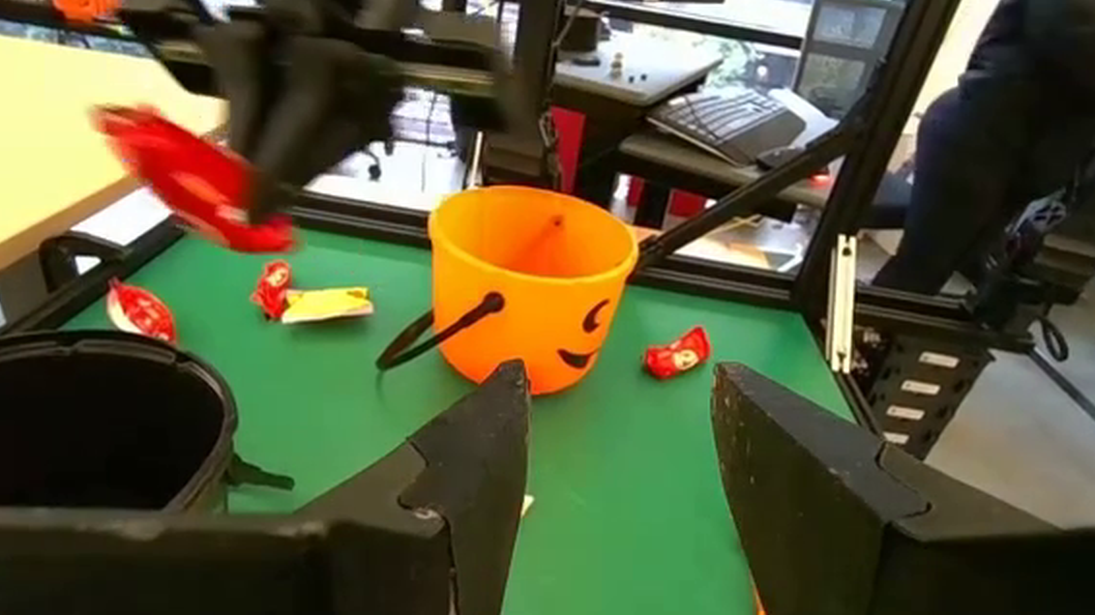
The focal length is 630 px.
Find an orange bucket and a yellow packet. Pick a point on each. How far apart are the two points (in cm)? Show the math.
Orange bucket: pixel (532, 250), depth ≈ 62.7 cm
Yellow packet: pixel (331, 304), depth ≈ 58.6 cm
Gap in the image plane ≈ 19.5 cm
Depth gap = 62.7 - 58.6 = 4.1 cm
Total distance = √(gap in the image plane² + depth gap²) = √(19.5² + 4.1²) = 19.9 cm
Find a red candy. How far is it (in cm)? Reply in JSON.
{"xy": [670, 358], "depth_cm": 59.5}
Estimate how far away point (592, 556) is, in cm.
41.6
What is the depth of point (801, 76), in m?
2.816
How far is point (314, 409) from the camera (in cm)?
49.0
